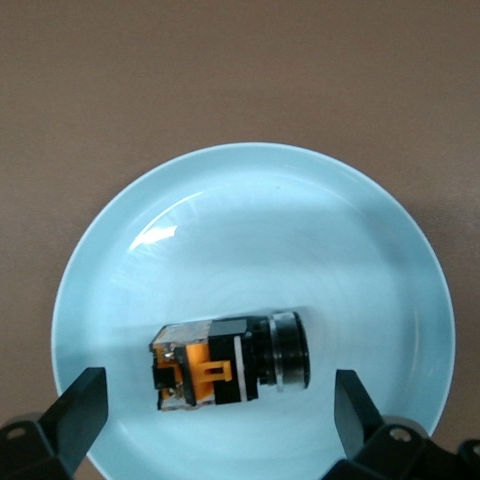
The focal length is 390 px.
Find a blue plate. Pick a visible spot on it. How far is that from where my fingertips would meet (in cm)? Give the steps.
Where the fingertips would meet: pixel (220, 390), depth ≈ 16.4 cm
Blue plate: pixel (236, 229), depth ≈ 19.0 cm
Forward = object depth - fingertip depth = 19.0 - 16.4 = 2.6 cm
Right of the fingertips ≈ 0.6 cm
Down from the fingertips ≈ -6.9 cm
Total distance = √(forward² + right² + down²) = √(2.6² + 0.6² + (-6.9)²) = 7.4 cm
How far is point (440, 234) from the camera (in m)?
0.195
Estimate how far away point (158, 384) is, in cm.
16.1
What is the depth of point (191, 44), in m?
0.191
